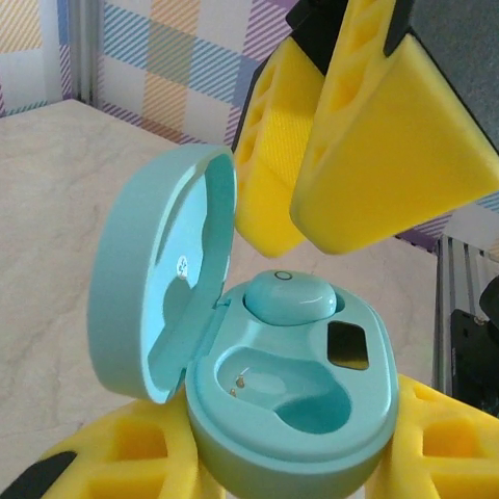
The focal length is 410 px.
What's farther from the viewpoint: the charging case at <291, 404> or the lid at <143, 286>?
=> The charging case
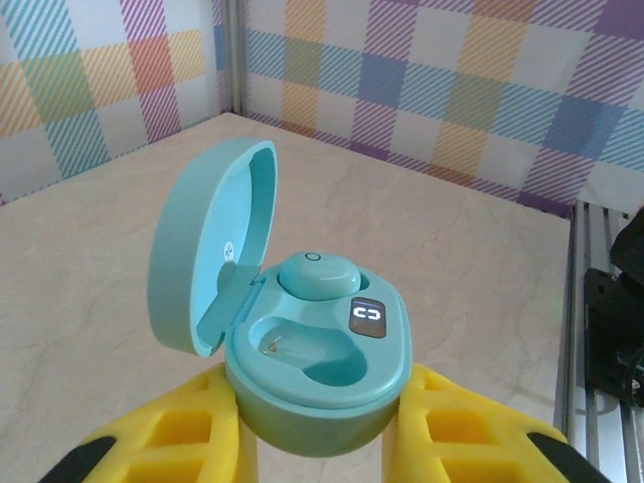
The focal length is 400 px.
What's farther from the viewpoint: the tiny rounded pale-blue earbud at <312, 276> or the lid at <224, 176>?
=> The tiny rounded pale-blue earbud
